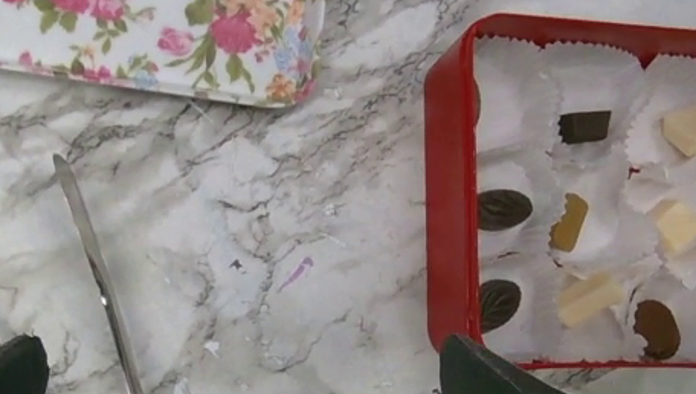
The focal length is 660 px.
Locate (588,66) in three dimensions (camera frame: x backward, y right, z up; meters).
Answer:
(-0.412, 0.138, 0.075)

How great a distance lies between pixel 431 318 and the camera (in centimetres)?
37.6

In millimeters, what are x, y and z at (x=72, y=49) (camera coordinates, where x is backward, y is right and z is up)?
(-357, -151, 81)

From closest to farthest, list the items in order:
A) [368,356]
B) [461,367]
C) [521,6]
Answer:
[461,367]
[368,356]
[521,6]

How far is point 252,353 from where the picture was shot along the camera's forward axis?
353mm

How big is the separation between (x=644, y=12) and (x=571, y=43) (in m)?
0.092

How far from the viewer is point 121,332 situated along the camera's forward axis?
334 millimetres

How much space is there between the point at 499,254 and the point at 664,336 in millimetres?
105

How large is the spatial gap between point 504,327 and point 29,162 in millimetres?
276

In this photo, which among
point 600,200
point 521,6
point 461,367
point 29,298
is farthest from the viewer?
point 521,6

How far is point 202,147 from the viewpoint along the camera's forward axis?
0.367 meters

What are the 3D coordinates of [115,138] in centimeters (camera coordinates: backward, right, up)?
(-35.6, -12.8, 3.2)

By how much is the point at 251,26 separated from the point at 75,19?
97 mm

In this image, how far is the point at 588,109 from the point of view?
1.361ft

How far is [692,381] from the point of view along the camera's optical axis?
41.7 centimetres

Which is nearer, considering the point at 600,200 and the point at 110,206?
the point at 110,206

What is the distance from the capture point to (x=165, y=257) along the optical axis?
35.1 centimetres

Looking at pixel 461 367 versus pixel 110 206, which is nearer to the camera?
pixel 461 367

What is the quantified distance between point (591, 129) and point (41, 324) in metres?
0.325

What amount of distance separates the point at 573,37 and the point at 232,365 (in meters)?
0.262

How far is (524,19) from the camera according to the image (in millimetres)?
368

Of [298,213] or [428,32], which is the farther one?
[428,32]

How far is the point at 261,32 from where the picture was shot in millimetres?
386
